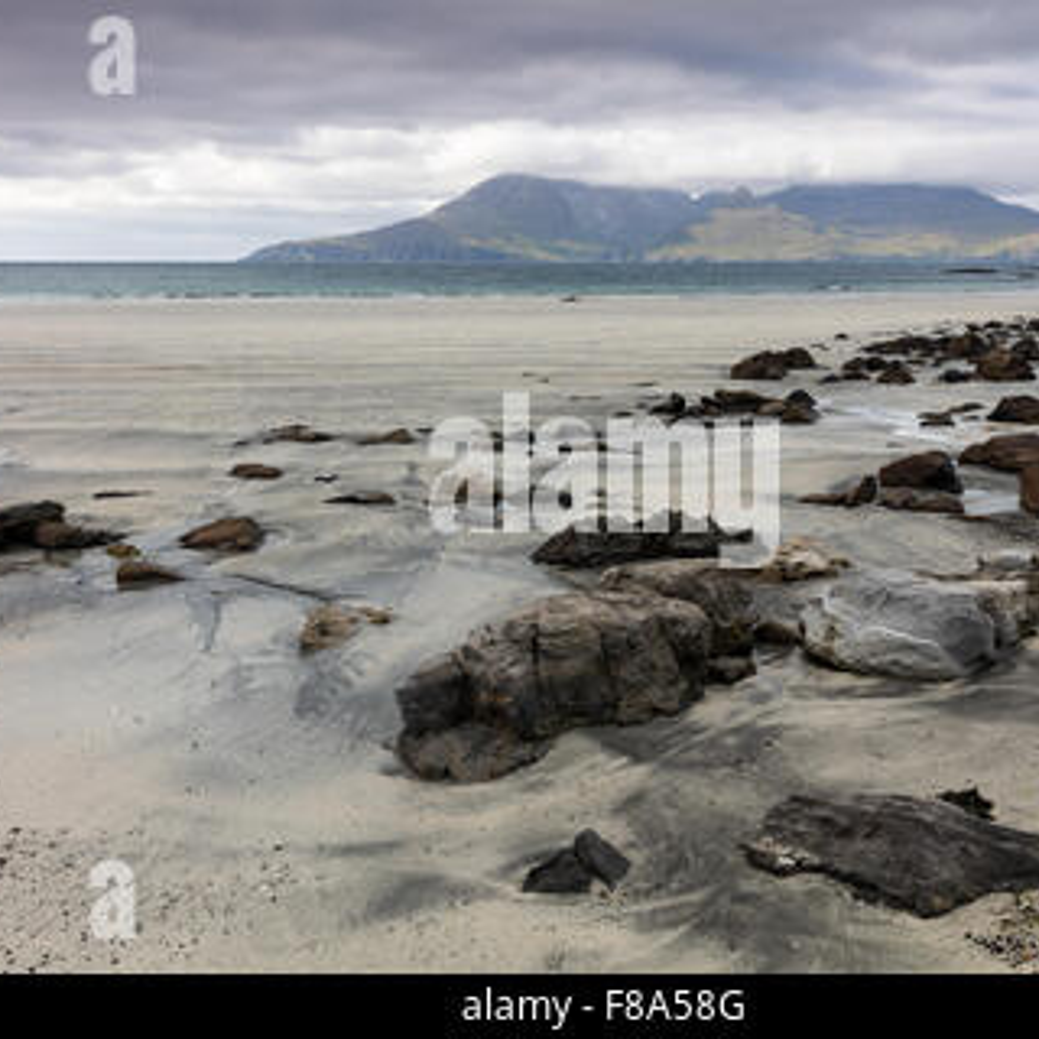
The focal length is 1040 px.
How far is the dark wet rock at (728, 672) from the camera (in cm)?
545.3
